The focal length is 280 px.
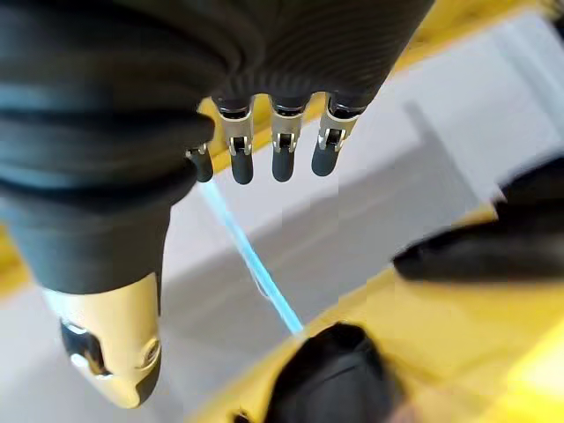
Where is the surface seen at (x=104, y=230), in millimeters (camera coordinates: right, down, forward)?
(-35, 1, 60)

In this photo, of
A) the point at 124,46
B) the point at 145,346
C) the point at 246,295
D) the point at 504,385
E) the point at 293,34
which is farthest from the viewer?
the point at 246,295

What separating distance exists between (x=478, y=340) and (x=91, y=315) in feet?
0.994

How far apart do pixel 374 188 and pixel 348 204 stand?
93 millimetres

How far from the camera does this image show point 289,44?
0.068m

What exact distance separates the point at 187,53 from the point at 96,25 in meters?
0.015

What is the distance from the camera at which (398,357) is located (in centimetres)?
28.2

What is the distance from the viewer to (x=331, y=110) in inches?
5.11

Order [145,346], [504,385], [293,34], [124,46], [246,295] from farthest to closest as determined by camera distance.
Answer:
[246,295], [504,385], [145,346], [293,34], [124,46]

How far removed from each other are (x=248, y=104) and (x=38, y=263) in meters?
0.101

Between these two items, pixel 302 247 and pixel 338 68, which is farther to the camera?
pixel 302 247

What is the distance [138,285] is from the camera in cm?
7.8

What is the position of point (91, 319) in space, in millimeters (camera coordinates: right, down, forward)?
(-49, 26, 78)

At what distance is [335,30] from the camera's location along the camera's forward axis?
6.7cm

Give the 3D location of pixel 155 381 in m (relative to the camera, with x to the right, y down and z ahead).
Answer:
(-0.049, 0.067, 0.121)

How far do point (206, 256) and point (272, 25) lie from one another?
2.240 feet

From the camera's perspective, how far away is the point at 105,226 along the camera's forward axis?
6.0cm

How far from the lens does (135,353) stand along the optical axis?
98mm

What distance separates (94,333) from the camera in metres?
0.081

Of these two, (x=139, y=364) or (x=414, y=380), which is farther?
(x=414, y=380)

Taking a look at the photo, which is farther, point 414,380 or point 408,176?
point 408,176

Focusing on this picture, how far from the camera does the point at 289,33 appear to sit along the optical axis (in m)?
0.065
